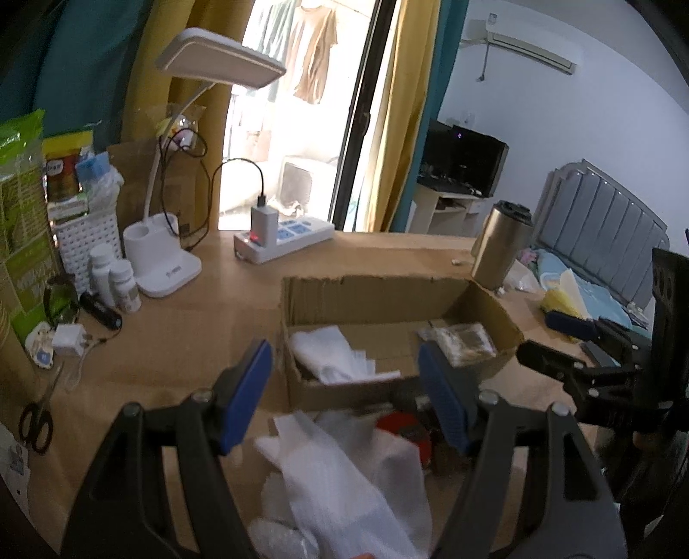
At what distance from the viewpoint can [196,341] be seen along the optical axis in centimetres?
25.1

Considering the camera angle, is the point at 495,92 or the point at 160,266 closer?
the point at 160,266

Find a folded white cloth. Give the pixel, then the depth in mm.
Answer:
(332,355), 243 mm

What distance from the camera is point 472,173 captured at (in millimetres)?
1647

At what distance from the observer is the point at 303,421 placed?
0.601ft

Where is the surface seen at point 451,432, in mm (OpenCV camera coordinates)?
(36, 51, 72)

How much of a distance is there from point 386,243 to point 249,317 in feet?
1.142

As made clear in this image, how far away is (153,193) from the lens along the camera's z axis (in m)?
0.299

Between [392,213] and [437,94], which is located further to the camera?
[437,94]

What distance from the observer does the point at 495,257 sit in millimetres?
434

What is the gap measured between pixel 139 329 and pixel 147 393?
3.55 inches

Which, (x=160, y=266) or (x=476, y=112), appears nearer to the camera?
(x=160, y=266)

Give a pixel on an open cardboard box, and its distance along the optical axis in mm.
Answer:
(302, 390), 175 mm

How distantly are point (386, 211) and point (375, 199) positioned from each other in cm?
13.4

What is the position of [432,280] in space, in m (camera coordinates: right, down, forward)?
(0.113, 0.003, 0.318)

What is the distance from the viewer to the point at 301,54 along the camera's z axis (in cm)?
117.0

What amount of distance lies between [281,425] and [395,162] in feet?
3.392

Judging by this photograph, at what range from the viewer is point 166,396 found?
18.7cm

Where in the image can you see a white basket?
[85, 241]

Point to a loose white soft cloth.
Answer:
[344,468]

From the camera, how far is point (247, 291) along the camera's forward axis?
34.0 centimetres
